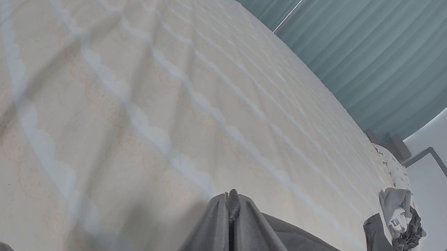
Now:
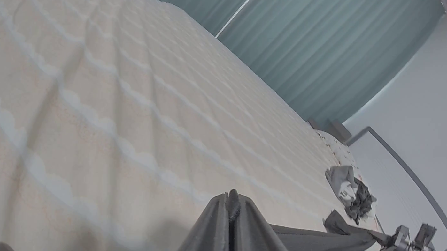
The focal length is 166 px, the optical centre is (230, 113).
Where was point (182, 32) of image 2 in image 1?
[236, 19]
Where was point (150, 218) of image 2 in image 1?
[138, 211]
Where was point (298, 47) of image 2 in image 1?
[361, 48]
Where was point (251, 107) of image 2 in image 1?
[306, 104]
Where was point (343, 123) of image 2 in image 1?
[404, 140]
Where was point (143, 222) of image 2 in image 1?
[128, 214]
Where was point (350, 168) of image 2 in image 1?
[407, 193]
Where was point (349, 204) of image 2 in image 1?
[398, 235]
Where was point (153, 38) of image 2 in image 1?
[202, 19]
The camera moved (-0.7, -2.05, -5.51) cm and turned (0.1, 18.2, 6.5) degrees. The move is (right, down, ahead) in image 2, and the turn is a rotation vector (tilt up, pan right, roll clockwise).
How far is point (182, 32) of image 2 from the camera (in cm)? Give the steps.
In image 1: (236, 19)
Lens distortion: too large to triangulate
Depth by eye ≈ 62.0 cm
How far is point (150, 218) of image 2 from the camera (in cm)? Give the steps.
In image 1: (138, 211)
Lens distortion: too large to triangulate
Depth by eye ≈ 12.4 cm
